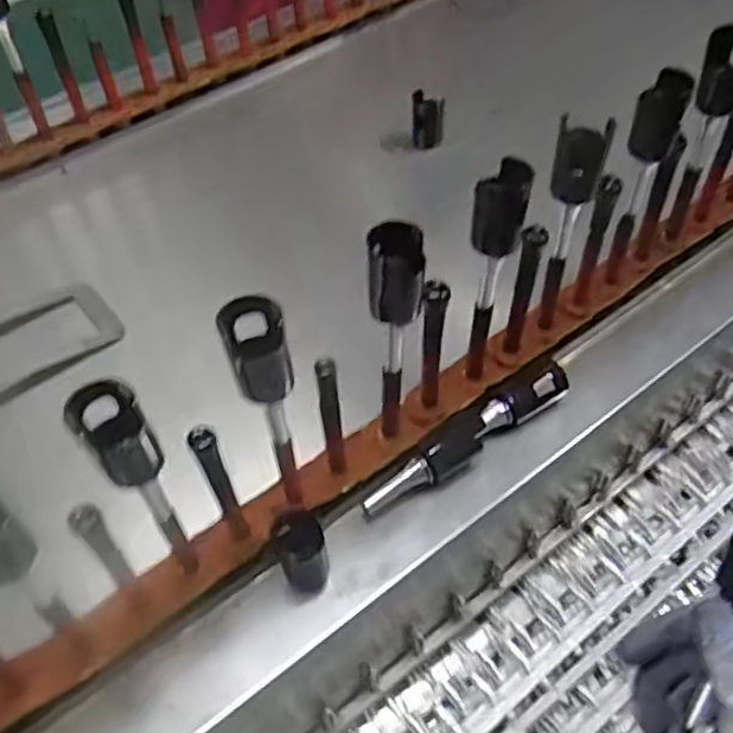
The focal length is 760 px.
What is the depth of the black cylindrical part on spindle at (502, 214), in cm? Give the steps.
Edge pixels: (509, 156), (489, 258)
Physical span: about 8.1 cm
Span in pixels = sqrt((509 - 489)^2 + (258 - 156)^2) = 104 px
Depth = focal length * physical span / span in pixels = 760 * 8.1 / 104 = 59.2 cm
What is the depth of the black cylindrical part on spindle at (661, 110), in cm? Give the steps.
Edge pixels: (675, 67), (641, 162)
Physical span: about 8.8 cm
Span in pixels = sqrt((675 - 641)^2 + (162 - 67)^2) = 101 px
Depth = focal length * physical span / span in pixels = 760 * 8.8 / 101 = 66.2 cm
